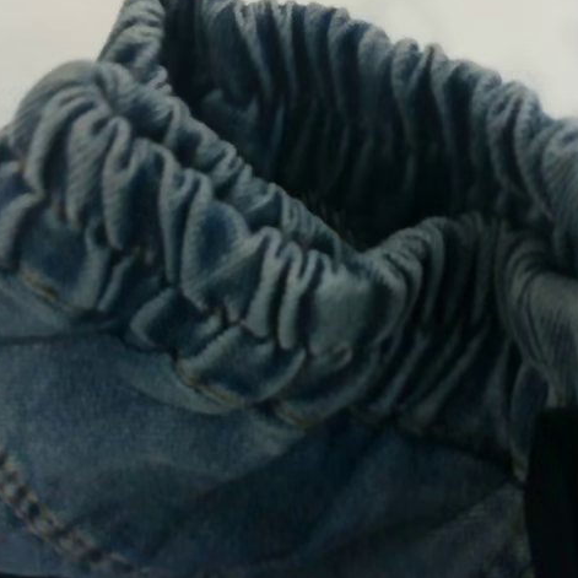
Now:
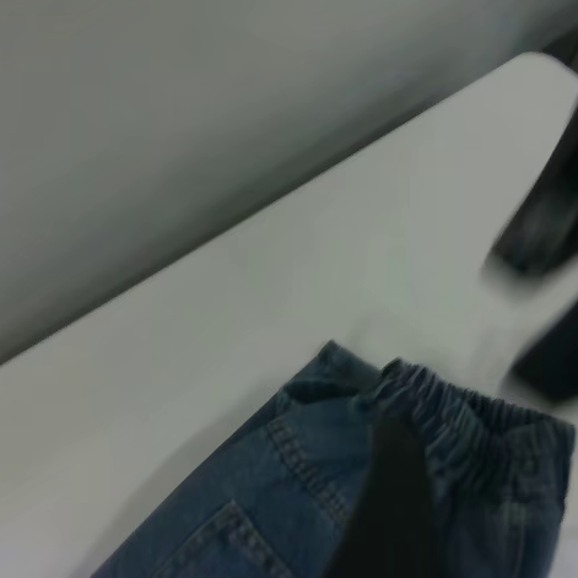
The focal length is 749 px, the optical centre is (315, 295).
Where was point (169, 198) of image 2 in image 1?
out of view
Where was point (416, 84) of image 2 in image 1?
out of view
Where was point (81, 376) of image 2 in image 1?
out of view
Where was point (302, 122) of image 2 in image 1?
out of view
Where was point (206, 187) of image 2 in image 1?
out of view
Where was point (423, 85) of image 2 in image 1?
out of view
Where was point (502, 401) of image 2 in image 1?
[500, 168]
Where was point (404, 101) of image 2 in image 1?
out of view
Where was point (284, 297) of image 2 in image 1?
out of view
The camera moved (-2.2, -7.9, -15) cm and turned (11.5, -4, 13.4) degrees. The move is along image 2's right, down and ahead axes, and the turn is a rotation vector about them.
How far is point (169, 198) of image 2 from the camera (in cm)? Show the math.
Same point in image 1: out of view, so can't triangulate
Depth by eye ≈ 55.5 cm
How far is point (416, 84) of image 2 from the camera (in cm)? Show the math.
Same point in image 1: out of view, so can't triangulate
Depth by eye ≈ 70.0 cm
